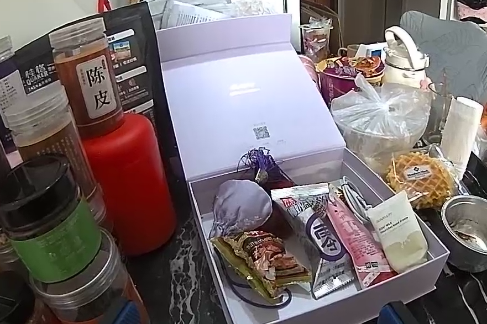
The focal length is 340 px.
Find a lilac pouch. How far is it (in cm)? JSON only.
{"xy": [241, 208], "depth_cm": 35.3}
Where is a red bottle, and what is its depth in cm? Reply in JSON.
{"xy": [128, 181], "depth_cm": 33.6}
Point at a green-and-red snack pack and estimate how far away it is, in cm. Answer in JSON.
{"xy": [263, 264], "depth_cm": 30.8}
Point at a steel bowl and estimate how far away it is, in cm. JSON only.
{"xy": [476, 230], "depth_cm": 37.5}
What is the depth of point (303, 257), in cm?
38.1
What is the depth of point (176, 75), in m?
0.478
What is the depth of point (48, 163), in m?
0.222
